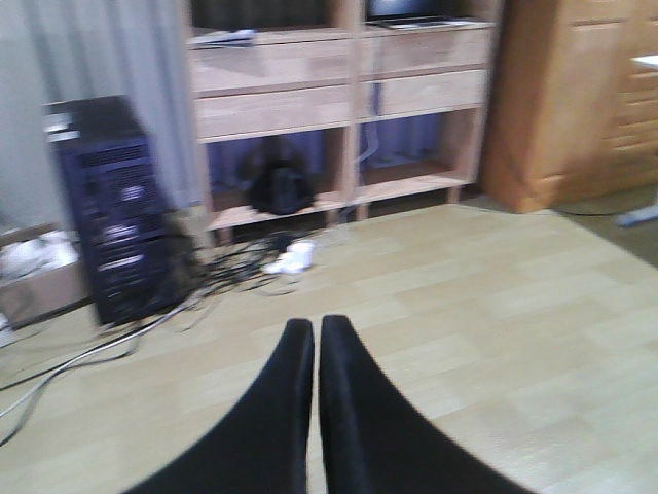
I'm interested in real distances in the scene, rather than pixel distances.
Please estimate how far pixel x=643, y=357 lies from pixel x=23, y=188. Around 2.19 metres
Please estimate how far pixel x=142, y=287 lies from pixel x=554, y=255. Around 1.47 metres
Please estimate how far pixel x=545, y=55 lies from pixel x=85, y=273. Around 1.78 metres
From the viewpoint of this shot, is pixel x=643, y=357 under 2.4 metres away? Yes
